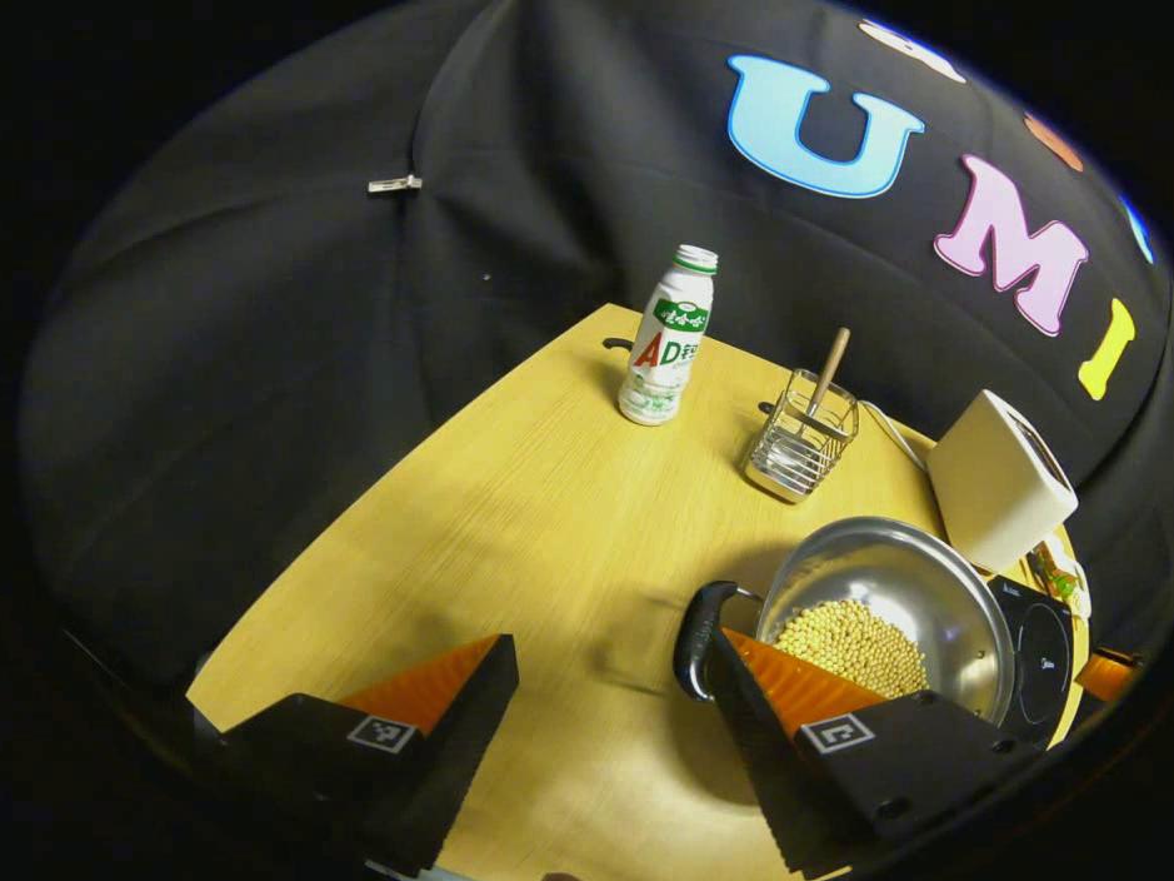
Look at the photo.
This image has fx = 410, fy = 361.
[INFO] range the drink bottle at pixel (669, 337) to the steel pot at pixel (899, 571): 31.0 centimetres
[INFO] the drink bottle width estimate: 5.4 centimetres
